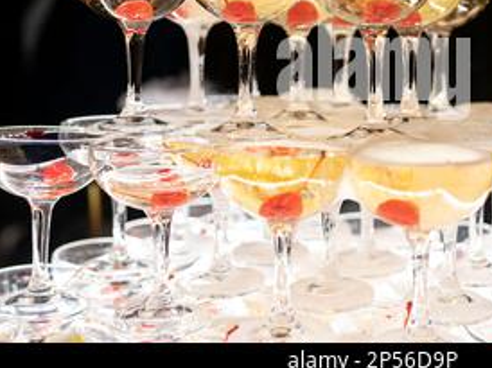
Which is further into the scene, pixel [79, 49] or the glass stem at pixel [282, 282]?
pixel [79, 49]
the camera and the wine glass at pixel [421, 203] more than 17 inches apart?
Yes
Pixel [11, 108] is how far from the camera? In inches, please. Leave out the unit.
54.9
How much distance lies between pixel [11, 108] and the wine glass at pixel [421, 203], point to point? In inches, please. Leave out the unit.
25.9
